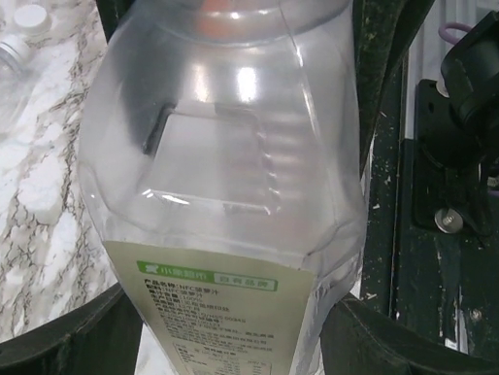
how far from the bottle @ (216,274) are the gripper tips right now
About 0.055m.
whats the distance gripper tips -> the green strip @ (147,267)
About 0.055m.
